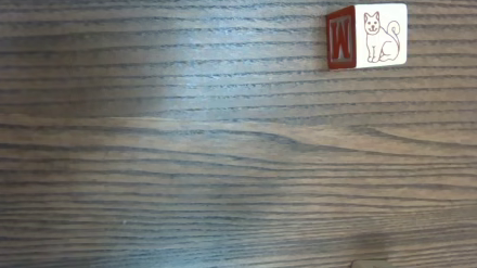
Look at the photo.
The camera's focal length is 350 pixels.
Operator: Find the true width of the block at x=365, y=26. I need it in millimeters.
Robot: about 29 mm
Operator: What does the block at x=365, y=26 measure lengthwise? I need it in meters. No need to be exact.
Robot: about 0.04 m
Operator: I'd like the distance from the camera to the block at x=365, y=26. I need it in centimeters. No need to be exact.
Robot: about 17 cm
